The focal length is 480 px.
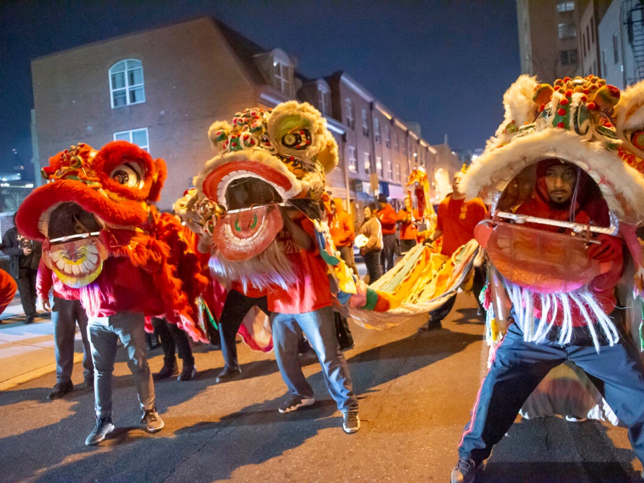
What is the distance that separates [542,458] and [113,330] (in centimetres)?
306

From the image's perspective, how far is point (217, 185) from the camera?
3.59 meters

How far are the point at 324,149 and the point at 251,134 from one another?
61cm

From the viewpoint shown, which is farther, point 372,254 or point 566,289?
point 372,254

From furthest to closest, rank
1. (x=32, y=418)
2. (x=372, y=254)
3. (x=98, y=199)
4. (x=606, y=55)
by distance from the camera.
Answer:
(x=606, y=55) > (x=372, y=254) > (x=32, y=418) > (x=98, y=199)

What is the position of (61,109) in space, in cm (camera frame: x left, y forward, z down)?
(1133, 2101, -573)

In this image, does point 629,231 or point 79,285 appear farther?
point 79,285

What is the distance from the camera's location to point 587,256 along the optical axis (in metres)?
2.33

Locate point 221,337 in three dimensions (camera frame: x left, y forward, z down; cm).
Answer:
(101, 482, 96)

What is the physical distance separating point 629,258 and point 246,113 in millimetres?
2700

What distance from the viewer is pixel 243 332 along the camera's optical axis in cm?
472

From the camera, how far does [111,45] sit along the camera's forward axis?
19927 millimetres

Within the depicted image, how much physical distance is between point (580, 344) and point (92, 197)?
3198 millimetres

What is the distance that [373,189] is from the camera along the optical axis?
52.7 ft

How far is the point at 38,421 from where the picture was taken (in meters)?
4.28

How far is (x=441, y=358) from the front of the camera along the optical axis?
16.8ft

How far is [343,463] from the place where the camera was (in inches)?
120

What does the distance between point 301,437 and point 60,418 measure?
2.32m

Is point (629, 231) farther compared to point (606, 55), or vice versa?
point (606, 55)

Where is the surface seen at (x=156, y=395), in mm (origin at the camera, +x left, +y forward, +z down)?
(1622, 4733, 1510)

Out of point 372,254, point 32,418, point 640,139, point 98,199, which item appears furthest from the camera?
point 372,254

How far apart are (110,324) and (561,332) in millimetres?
3004

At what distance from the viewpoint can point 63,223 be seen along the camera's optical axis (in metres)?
3.61
